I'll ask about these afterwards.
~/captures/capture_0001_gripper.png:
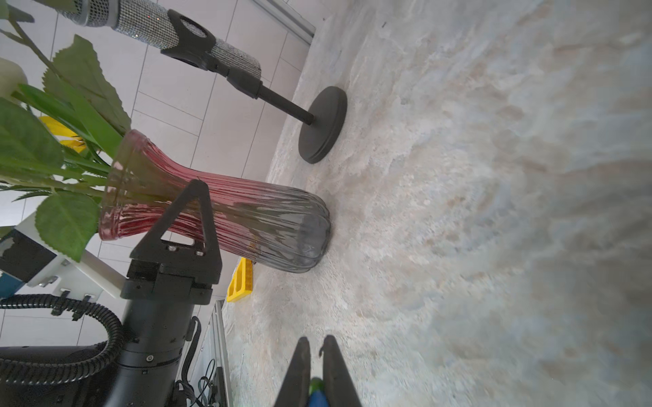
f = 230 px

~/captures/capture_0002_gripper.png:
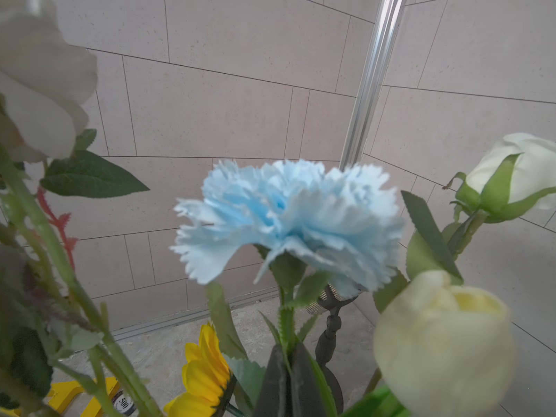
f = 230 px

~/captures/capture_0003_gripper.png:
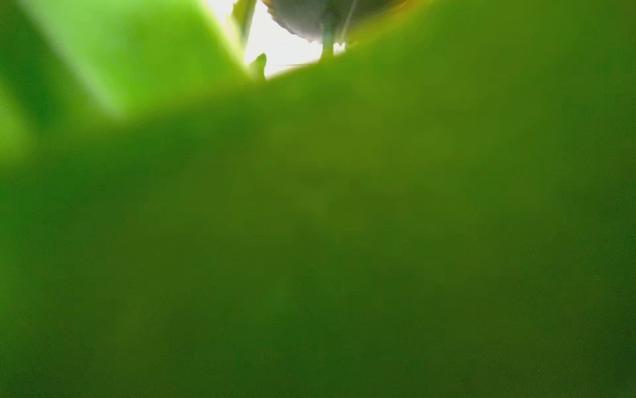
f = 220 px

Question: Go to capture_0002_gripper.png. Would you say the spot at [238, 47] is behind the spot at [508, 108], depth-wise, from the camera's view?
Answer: yes

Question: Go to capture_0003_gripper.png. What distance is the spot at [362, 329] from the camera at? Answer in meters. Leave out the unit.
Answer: 0.060

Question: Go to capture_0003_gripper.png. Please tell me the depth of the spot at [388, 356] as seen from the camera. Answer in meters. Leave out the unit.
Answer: 0.059

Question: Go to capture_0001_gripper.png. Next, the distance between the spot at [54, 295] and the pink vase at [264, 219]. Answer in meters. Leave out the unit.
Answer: 0.174

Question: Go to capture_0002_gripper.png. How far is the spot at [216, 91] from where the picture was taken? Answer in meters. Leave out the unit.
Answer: 0.410

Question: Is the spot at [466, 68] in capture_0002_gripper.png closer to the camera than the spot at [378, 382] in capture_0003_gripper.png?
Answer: no

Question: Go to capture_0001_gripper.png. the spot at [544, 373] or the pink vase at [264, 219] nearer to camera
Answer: spot at [544, 373]

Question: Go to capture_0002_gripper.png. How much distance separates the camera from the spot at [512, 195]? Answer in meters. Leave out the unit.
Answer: 0.152

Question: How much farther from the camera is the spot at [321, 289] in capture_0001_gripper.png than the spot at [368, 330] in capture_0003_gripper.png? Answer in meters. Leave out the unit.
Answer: 0.226

